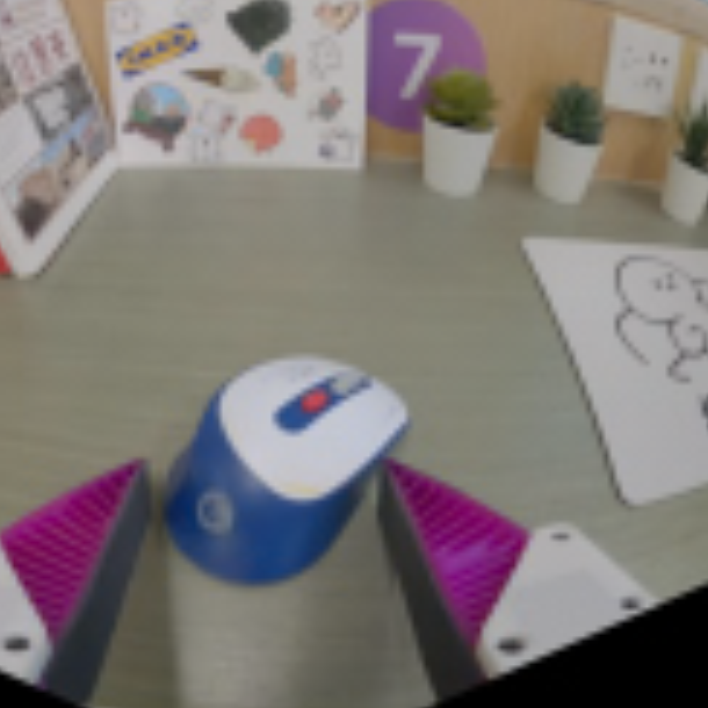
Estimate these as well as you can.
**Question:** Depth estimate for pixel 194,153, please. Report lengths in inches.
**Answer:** ~14.9 in.

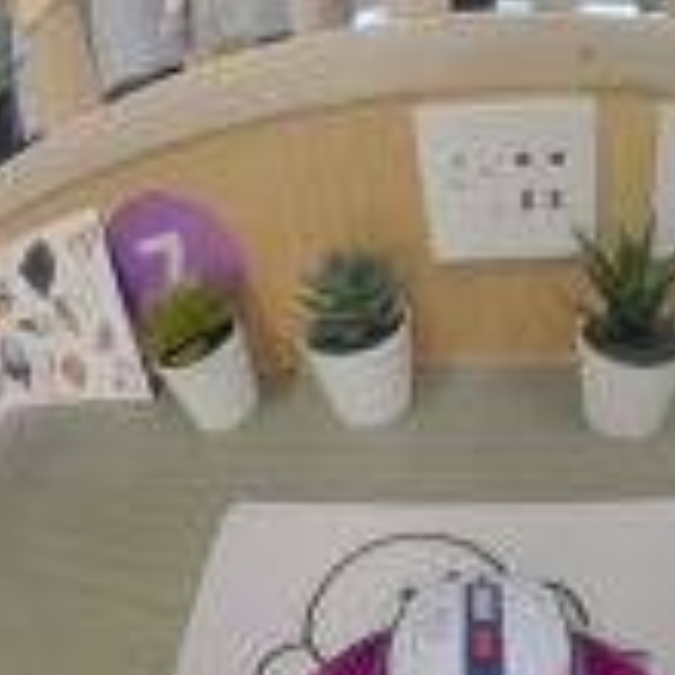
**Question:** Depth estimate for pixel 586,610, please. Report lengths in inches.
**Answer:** ~7.2 in.

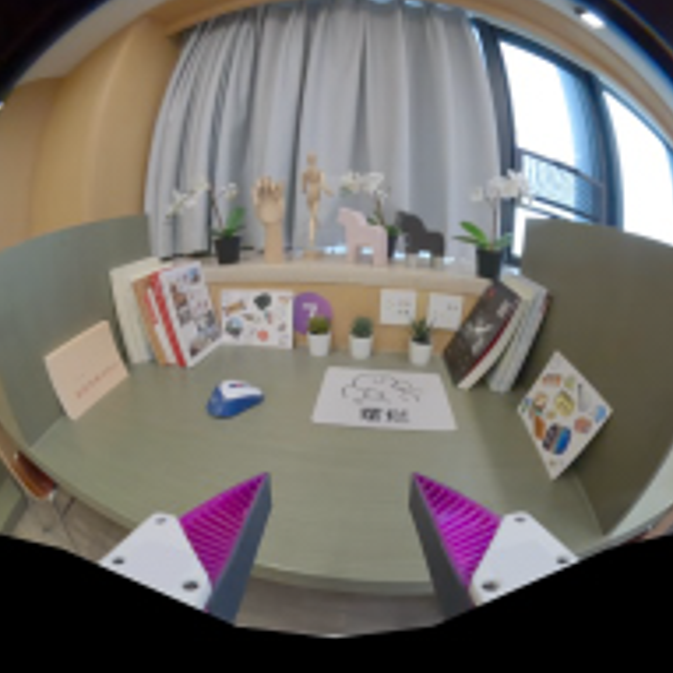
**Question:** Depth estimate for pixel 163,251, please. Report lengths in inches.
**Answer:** ~42.1 in.

